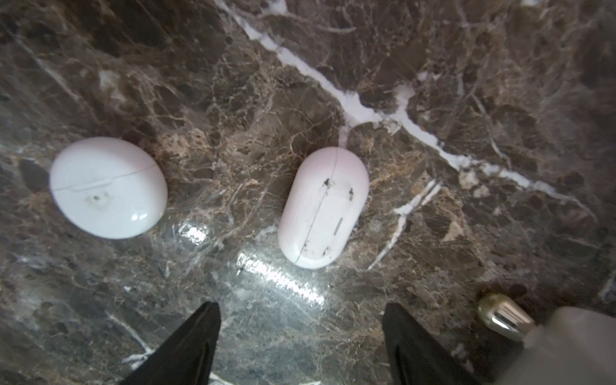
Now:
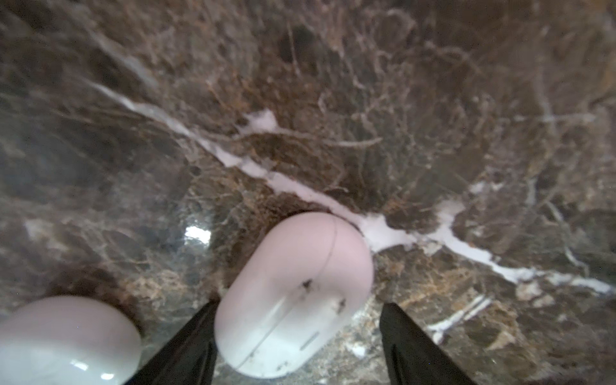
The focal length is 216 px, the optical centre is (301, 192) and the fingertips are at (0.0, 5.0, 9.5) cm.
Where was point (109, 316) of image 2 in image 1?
[149, 160]
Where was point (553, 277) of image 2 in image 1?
[485, 167]
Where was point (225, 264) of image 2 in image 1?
[240, 127]
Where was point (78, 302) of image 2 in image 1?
[127, 144]
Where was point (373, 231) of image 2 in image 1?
[350, 107]
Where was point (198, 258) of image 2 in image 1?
[221, 119]
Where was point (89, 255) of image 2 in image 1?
[141, 108]
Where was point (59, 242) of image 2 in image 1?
[120, 93]
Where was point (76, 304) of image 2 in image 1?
[126, 145]
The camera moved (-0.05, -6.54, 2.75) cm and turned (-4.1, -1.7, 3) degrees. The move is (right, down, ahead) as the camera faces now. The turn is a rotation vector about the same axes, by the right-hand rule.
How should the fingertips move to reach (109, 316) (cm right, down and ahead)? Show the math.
Match in image 1: (149, 160)
Lens distortion: small
Corrected for the turn = (149, 160) rotated by (4.1, 1.7, -3) degrees = (155, 153)
Shift in y = 153 − 316 = -163 px
Pixels from centre = 153 − 192 = -39 px
Depth = (focal length × move down − pixels from centre × move ahead) ÷ shift = (216 × (-6.54) − (-39) × 2.75) ÷ (-163) = (-1412.64 − (-107.25)) ÷ (-163) = -1305.39 ÷ (-163) = 8.0 cm
Right of the camera ≈ -7.1 cm
Down from the camera ≈ 4.3 cm
Offset = (right, down, depth) − fingertips = (-7.1, 4.3, 8.0) − (0.0, 5.0, 9.5) = (-7.1, -0.7, -1.5) cm
Would closing now pinch that exact spot? no
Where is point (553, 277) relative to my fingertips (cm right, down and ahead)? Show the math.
Match in image 1: (485, 167)
Lens distortion: small
Corrected for the turn = (485, 167) rotated by (4.1, 1.7, -3) degrees = (497, 140)
Shift in y = 140 − 277 = -137 px
Pixels from centre = 140 − 192 = -52 px
Depth = (focal length × move down − pixels from centre × move ahead) ÷ shift = (216 × (-6.54) − (-52) × 2.75) ÷ (-137) = (-1412.64 − (-143)) ÷ (-137) = -1269.64 ÷ (-137) = 9.3 cm
Right of the camera ≈ 10.9 cm
Down from the camera ≈ 3.4 cm
Offset = (right, down, depth) − fingertips = (10.9, 3.4, 9.3) − (0.0, 5.0, 9.5) = (10.9, -1.6, -0.2) cm
Would closing now pinch that exact spot? no
